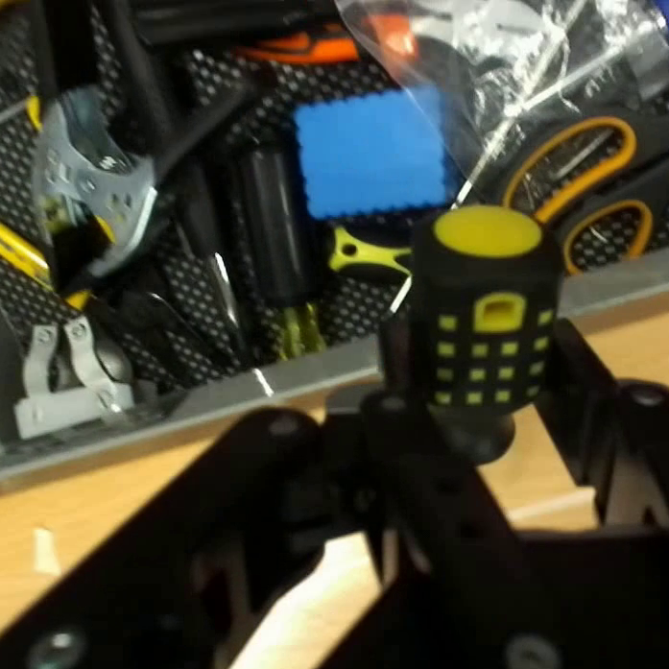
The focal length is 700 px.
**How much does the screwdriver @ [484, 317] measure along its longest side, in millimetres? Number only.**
46

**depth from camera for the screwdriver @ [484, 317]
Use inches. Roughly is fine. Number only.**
6

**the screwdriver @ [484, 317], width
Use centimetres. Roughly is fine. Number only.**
3

